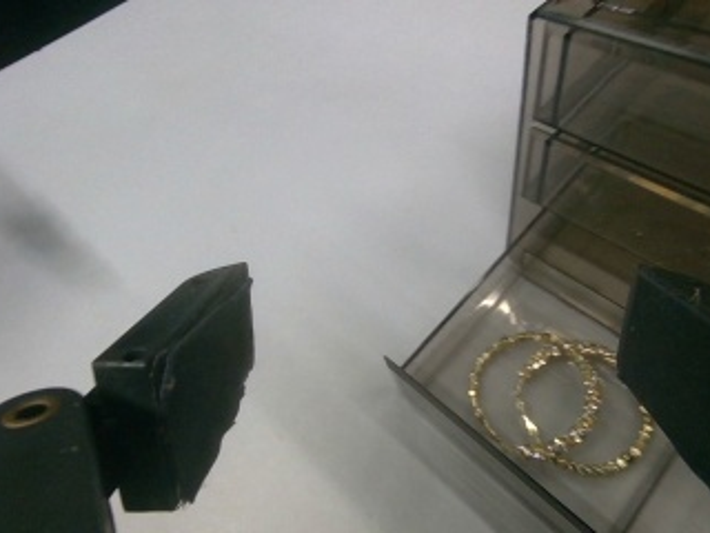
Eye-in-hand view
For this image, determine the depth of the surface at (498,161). Approximately 23.0 cm.
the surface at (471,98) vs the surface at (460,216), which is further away The surface at (471,98).
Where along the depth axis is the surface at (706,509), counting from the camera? Approximately 13.4 cm.
